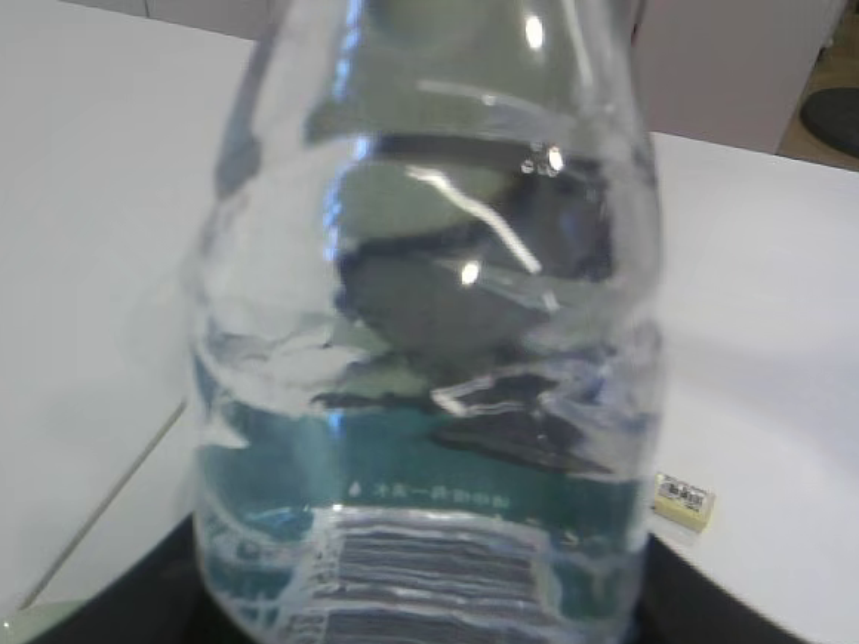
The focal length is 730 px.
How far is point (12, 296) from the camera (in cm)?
52.5
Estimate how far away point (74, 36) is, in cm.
84.4
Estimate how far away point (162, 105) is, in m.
0.735
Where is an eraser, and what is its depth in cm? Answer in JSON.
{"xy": [683, 501], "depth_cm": 40.6}
